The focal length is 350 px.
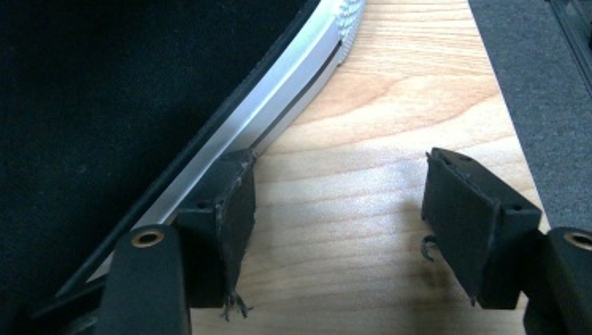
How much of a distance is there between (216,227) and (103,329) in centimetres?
2.4

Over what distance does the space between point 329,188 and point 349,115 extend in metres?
0.03

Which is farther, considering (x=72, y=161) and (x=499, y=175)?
(x=499, y=175)

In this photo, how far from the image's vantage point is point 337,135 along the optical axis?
12.3 cm

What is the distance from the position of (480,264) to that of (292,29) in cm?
8.3

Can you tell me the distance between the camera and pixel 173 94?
0.09 metres

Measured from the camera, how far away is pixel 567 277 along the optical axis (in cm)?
5.4

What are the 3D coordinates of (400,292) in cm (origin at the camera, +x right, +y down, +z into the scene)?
(3.0, 3.6, 9.8)

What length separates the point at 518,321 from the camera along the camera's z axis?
0.09 metres

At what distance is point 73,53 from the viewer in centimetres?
6.7

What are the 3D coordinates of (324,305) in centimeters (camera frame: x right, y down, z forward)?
(0.8, 3.9, 9.7)

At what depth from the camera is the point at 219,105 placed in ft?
0.33

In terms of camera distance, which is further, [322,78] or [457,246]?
[322,78]

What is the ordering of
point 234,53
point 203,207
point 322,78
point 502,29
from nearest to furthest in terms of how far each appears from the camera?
point 203,207 → point 234,53 → point 322,78 → point 502,29

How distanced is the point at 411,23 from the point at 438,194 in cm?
9.9

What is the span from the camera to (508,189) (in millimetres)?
71

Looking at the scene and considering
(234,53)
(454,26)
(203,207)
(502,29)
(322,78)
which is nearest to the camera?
(203,207)

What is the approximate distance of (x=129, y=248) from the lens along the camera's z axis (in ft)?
0.21

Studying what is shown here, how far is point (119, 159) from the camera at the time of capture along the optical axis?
8.6 cm

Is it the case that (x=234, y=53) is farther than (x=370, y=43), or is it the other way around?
(x=370, y=43)

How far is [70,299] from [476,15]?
1270 mm

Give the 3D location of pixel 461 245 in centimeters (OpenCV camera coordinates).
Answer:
(3.7, 1.7, 7.5)

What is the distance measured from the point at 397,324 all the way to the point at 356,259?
0.02 meters
